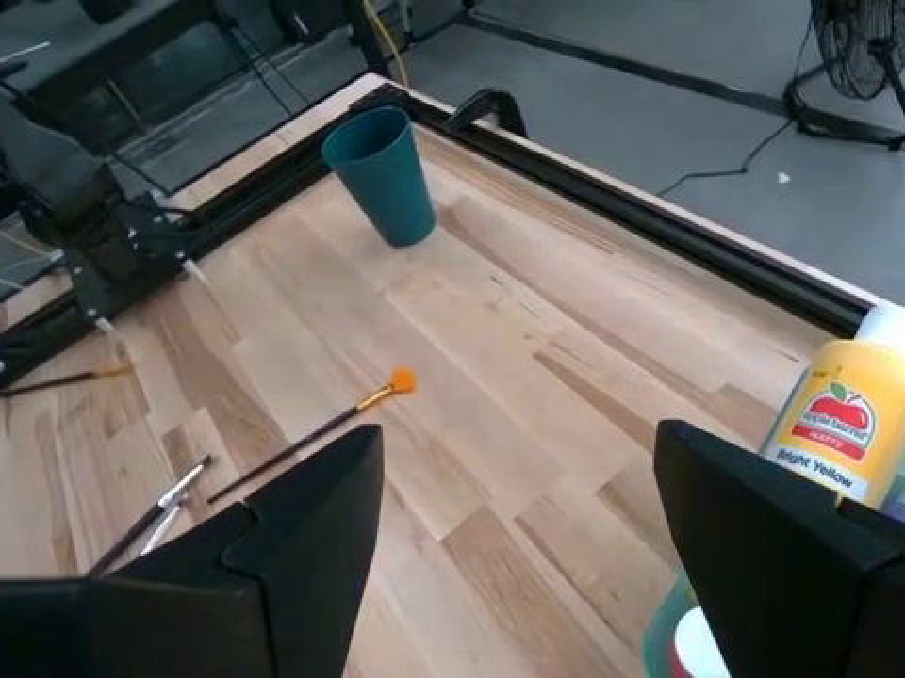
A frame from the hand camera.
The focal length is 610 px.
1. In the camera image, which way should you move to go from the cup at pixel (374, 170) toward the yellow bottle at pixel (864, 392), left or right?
right
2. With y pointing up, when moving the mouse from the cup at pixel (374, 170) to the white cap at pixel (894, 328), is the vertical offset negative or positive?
negative
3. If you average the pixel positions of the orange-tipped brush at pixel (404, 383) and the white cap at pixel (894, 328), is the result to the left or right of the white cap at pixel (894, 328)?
left
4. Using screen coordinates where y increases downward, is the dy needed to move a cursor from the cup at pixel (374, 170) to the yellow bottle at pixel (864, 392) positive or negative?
positive
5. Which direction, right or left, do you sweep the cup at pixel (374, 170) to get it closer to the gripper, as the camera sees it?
right
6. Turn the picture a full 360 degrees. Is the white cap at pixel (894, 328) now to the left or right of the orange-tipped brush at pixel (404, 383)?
right
